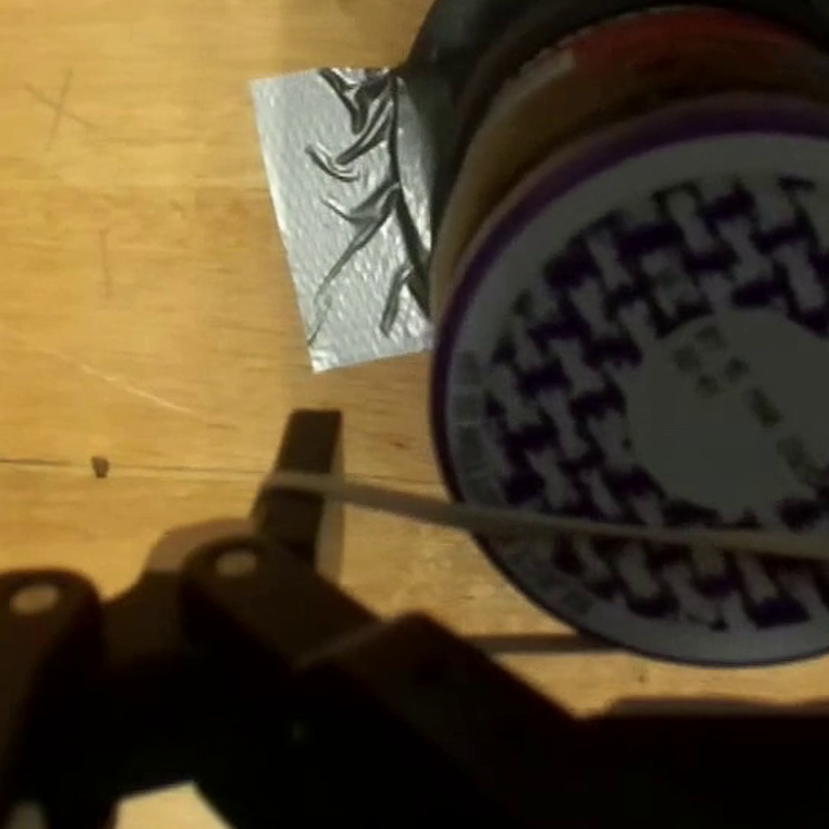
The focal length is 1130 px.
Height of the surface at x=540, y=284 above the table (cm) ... 13.7
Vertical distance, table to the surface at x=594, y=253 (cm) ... 13.7
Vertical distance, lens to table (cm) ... 24.9
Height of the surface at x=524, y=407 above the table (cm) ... 13.7
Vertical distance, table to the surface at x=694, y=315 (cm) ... 13.7
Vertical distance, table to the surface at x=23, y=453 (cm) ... 0.0
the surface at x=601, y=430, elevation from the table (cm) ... 13.7
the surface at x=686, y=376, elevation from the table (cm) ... 13.8
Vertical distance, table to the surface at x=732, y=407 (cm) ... 13.8
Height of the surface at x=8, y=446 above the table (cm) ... 0.0
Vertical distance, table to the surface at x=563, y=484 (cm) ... 13.7
